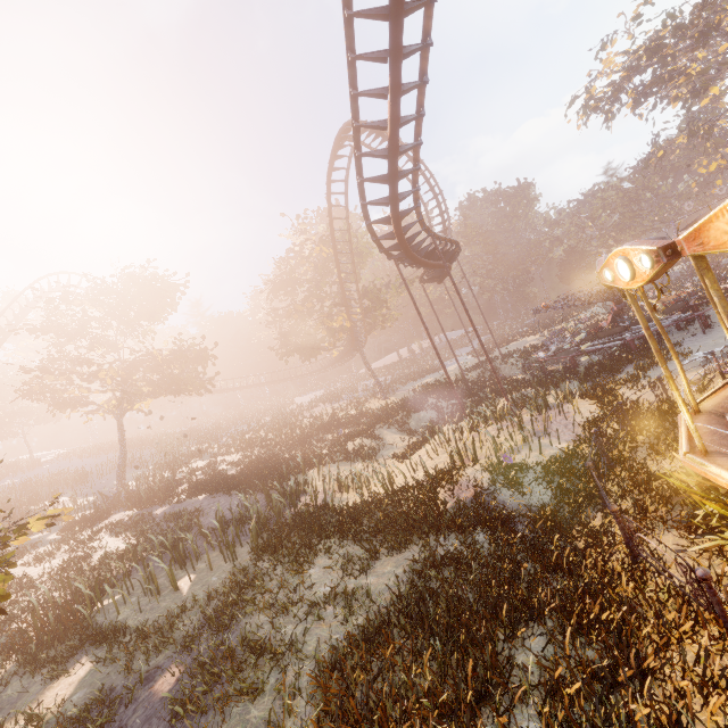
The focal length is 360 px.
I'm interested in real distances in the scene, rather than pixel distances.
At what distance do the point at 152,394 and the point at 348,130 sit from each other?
24.1m

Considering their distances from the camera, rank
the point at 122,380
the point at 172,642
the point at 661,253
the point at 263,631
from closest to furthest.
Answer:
1. the point at 661,253
2. the point at 263,631
3. the point at 172,642
4. the point at 122,380

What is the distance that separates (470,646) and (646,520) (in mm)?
5409

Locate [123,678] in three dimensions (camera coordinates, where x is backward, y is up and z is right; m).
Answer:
(-7.32, -6.33, -4.84)

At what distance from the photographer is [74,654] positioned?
861cm

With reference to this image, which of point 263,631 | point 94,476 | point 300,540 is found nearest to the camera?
point 263,631

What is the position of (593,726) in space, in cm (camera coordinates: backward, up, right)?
(-377, -375, 237)

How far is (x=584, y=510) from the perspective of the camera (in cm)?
877

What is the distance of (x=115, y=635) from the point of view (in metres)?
8.73

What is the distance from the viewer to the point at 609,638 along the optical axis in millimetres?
5258

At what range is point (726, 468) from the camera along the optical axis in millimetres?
5707

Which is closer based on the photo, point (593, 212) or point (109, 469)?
point (109, 469)

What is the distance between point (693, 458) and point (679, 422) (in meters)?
1.85

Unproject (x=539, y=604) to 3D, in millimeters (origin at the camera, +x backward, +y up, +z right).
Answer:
(-6176, -4082, 2982)

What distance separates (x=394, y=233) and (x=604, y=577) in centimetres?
1312

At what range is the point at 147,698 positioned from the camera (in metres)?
6.50

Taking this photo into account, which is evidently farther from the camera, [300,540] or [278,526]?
[278,526]

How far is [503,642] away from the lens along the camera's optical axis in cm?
534

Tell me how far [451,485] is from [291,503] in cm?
667

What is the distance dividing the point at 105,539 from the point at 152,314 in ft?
48.8

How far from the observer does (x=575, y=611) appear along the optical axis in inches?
218

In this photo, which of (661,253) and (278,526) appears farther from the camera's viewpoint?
(278,526)

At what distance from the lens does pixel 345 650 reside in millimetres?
5957
